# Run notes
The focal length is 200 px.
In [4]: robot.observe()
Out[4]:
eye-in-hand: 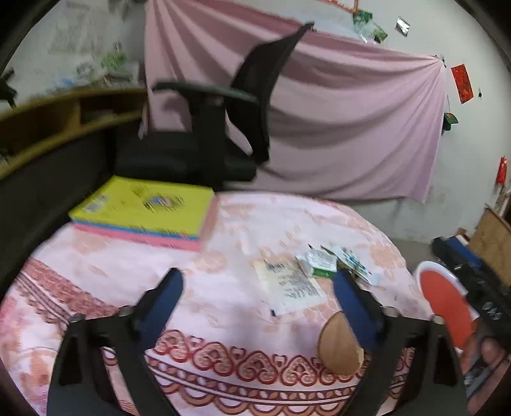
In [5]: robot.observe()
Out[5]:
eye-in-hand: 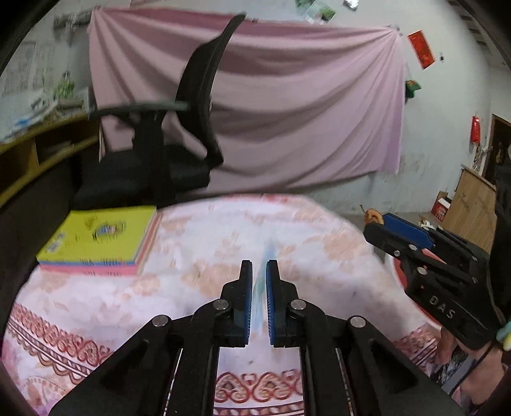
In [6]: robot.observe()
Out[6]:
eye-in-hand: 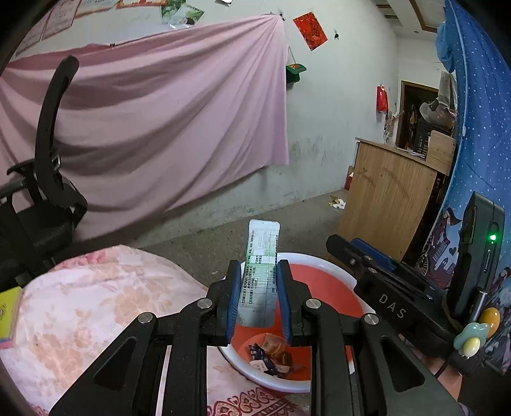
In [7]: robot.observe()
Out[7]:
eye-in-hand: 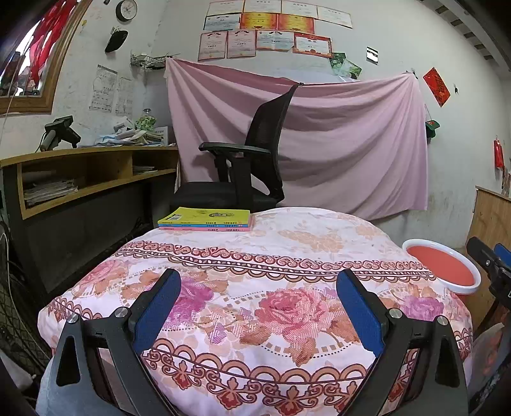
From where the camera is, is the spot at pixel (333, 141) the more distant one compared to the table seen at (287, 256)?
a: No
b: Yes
b
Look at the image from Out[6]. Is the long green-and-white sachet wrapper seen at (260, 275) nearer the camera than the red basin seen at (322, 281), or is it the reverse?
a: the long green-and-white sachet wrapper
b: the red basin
a
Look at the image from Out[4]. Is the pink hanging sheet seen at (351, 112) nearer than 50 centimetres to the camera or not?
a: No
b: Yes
a
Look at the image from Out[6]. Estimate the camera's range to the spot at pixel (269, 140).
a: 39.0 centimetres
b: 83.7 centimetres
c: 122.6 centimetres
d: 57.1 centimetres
c
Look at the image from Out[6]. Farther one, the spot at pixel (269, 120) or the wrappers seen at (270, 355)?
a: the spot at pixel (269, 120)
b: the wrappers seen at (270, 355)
a
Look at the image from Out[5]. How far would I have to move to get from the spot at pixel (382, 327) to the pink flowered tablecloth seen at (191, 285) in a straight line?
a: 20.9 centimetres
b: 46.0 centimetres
a
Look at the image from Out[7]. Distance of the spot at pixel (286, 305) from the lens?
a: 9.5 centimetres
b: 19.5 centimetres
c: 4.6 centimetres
b
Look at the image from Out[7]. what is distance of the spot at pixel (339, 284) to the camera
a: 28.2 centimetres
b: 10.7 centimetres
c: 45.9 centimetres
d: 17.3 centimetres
b
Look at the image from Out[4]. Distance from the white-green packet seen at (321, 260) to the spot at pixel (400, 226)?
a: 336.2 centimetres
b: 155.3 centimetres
b
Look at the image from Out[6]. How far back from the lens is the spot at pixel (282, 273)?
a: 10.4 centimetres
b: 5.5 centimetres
a
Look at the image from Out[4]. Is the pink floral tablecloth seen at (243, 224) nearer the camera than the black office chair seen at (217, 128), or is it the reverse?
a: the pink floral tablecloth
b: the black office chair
a
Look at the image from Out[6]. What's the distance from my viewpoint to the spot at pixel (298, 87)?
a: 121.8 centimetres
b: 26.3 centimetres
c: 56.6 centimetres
a
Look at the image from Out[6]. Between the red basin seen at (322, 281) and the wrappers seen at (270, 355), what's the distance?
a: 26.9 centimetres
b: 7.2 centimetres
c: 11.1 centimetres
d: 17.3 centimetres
a
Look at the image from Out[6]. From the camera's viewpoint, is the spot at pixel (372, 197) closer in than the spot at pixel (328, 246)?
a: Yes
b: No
b
